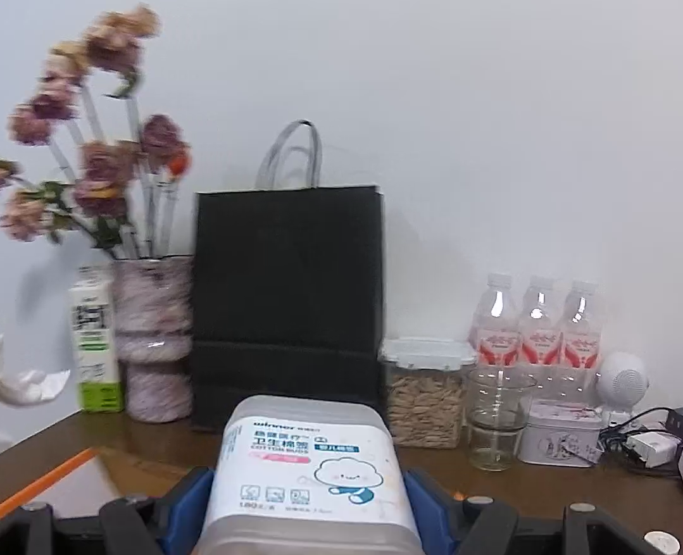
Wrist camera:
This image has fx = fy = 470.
<question>What is the distance between the surface at x=369, y=82 and the stiff cotton swab box at x=308, y=491, measured point to point? Measure in cm. No need to be exact. Number only.</question>
<answer>65</answer>
<question>Looking at this photo, what's the depth of the surface at x=209, y=267? Measure in cm. No need to be exact. Number only.</question>
<answer>61</answer>
<question>Along the viewing direction, how far away is the stiff cotton swab box at x=308, y=491? Measure in cm. No need to be exact. Number only.</question>
<answer>11</answer>
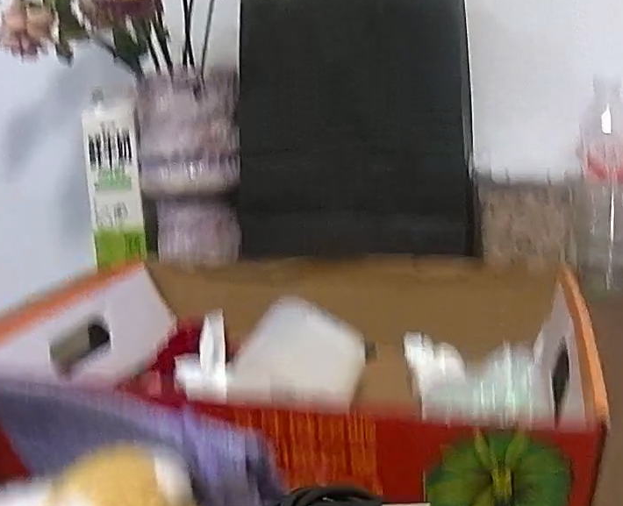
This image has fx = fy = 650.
<question>What is the distance between the surface at x=278, y=214 and the purple knitted cloth at x=160, y=433, measured point to point? Measure in cm. No need to be exact. Number only.</question>
<answer>52</answer>
<question>Looking at this photo, what's the depth of the surface at x=305, y=340? Measure in cm. No need to be exact. Number only.</question>
<answer>38</answer>
<question>Along the viewing direction, how far away is the purple knitted cloth at x=160, y=433? Measure in cm. No need to be exact. Number only.</question>
<answer>23</answer>
